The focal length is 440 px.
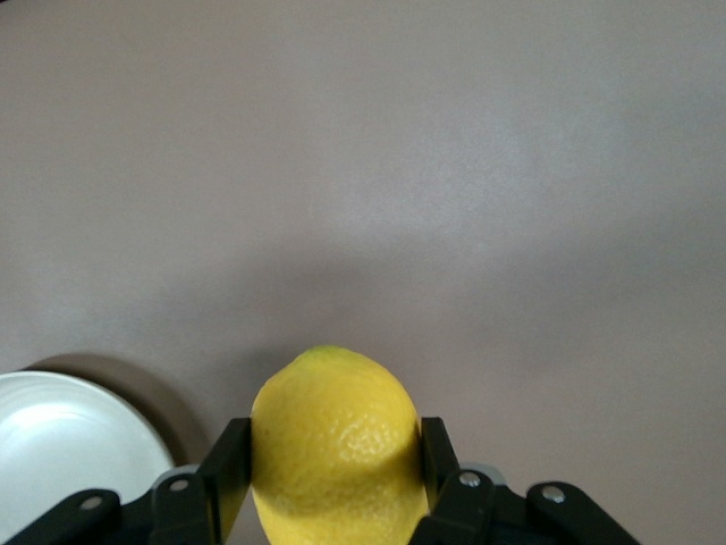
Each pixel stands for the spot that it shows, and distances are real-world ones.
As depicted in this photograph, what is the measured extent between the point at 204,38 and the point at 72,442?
0.984 feet

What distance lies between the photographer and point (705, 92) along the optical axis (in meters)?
0.287

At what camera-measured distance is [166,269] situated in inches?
12.20

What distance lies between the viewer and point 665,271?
298 millimetres

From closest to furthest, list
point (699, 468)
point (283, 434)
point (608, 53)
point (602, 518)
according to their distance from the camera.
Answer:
point (602, 518) < point (283, 434) < point (608, 53) < point (699, 468)

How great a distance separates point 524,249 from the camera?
0.985 ft

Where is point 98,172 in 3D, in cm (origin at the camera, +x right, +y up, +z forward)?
(-18.8, 7.2, 30.6)

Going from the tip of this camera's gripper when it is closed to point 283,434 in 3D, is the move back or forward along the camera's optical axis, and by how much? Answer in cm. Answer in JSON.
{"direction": "back", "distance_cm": 3.0}

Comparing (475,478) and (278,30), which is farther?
(278,30)

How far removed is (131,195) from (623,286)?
1.142ft

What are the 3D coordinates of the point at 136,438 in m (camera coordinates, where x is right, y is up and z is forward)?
(-0.162, -0.117, 0.309)

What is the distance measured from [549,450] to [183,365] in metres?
0.270

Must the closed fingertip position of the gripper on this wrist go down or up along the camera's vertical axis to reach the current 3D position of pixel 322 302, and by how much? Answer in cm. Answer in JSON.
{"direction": "up", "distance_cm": 4.0}

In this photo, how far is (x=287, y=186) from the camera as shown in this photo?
302 millimetres

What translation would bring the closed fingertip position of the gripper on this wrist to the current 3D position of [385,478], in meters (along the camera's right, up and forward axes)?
(0.017, -0.001, -0.034)

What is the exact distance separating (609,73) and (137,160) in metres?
0.326

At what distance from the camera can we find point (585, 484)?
0.313m

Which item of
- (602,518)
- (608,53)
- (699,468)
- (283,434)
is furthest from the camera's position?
(699,468)

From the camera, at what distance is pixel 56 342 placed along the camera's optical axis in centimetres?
31.7

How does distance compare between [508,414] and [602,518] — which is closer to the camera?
[602,518]

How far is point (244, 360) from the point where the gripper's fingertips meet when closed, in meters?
0.168

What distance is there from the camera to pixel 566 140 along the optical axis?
293 millimetres

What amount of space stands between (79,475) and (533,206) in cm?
37.5

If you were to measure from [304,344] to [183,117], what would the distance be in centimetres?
17.8

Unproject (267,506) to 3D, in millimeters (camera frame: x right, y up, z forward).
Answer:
(-31, -72, 135)

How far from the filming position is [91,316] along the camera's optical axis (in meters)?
0.314
